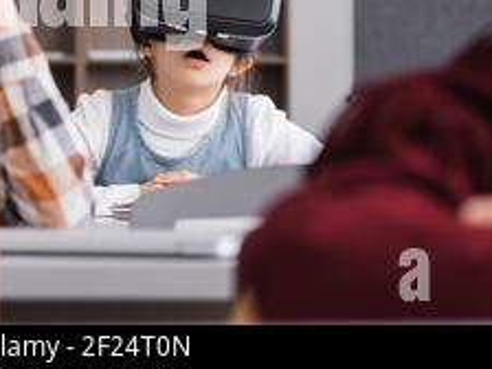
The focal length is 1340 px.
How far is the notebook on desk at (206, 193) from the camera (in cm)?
123.7
